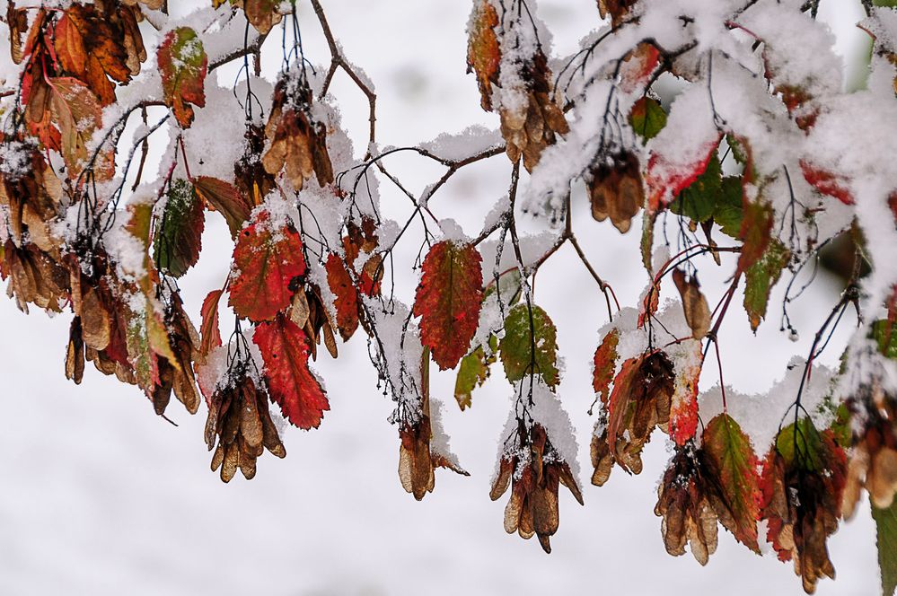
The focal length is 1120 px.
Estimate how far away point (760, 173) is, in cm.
33.7
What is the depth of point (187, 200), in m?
0.469
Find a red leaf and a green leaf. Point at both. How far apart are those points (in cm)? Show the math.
Red leaf: at (449, 301), depth ≈ 44.5 cm
Green leaf: at (735, 476), depth ≈ 40.9 cm
Gap across the image ≈ 12.2 cm
Depth gap = 44.5 − 40.9 = 3.6 cm
Total distance = √(gap across the image² + depth gap²) = √(12.2² + 3.6²) = 12.7 cm
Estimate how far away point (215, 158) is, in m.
0.466
